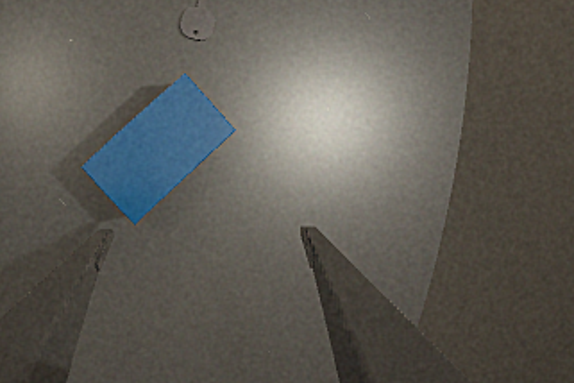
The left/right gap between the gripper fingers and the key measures 12 millimeters to the left.
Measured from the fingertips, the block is 116 millimeters away.
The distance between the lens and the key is 331 millimeters.
